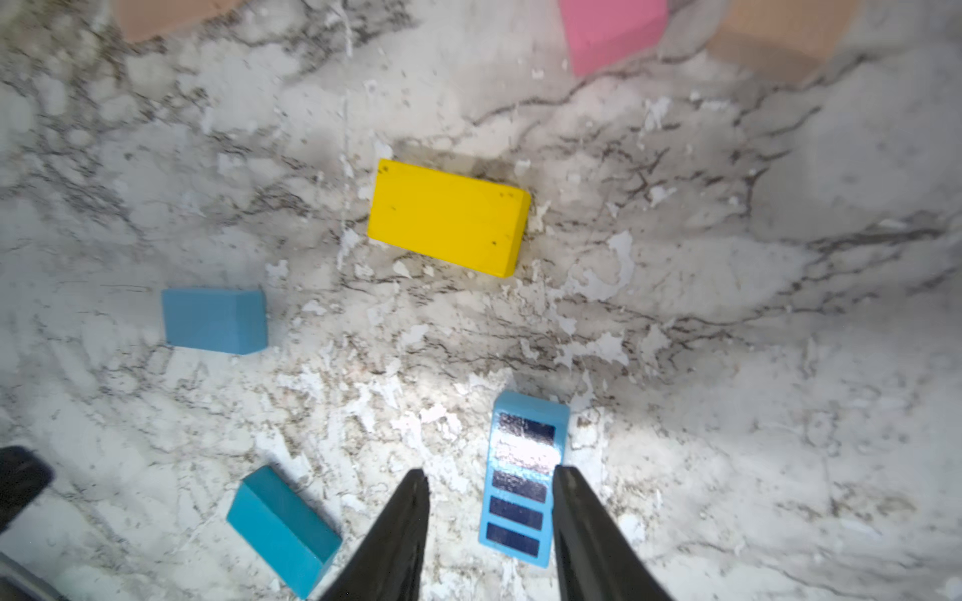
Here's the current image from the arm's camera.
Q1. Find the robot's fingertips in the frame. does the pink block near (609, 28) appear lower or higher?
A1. higher

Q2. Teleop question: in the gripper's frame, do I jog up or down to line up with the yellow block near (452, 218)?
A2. up

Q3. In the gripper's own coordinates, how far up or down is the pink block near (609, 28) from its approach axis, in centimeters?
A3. 11.1 cm up

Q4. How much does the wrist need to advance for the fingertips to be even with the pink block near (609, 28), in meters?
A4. 0.066 m

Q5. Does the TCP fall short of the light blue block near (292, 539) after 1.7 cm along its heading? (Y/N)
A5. Y

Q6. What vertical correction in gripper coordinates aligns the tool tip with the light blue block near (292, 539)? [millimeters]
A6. 89 mm down

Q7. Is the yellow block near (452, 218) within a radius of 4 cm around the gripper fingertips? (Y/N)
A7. N

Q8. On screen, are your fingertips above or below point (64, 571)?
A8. above

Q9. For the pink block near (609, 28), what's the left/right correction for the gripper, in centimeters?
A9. 3.8 cm right

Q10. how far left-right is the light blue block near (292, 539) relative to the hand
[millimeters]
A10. 97 mm left

